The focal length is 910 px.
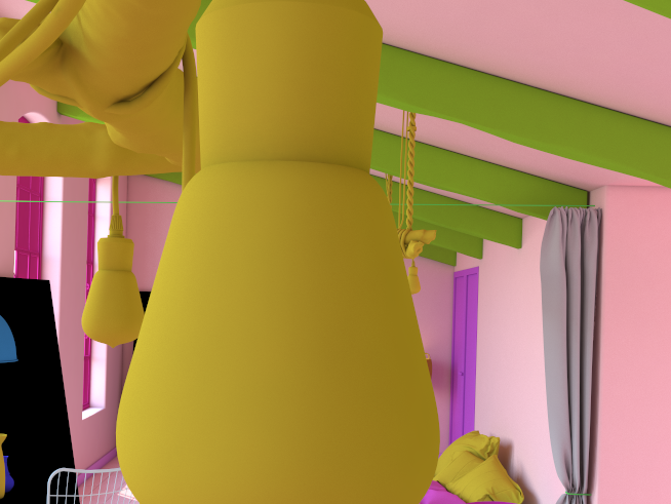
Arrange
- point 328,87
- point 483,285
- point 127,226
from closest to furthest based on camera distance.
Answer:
point 328,87 → point 483,285 → point 127,226

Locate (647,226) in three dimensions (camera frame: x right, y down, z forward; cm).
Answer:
(216, -17, 650)

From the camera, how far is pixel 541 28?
3998mm

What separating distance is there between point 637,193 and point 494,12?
2975 mm

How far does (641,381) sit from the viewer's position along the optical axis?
21.1 feet

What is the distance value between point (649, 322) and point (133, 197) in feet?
25.6

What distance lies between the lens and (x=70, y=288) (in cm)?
930

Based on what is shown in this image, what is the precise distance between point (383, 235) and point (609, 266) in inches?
255

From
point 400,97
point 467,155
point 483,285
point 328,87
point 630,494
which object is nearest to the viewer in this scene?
point 328,87

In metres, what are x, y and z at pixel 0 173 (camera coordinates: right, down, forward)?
(-0.50, -0.12, 1.34)

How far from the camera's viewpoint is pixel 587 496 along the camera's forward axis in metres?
6.57

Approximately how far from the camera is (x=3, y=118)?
23.4 ft

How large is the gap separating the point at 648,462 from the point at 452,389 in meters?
5.96

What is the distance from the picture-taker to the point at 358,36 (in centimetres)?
27

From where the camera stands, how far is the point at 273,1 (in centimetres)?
26

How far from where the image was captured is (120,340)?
1420mm

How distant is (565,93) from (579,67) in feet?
1.45

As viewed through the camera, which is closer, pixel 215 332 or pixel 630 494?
pixel 215 332

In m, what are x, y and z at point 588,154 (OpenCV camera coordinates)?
(1.29, -0.49, 4.79)

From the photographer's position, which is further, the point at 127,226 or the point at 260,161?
the point at 127,226

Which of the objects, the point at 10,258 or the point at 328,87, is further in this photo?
the point at 10,258

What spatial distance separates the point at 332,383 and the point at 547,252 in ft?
21.4

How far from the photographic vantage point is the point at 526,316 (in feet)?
27.9
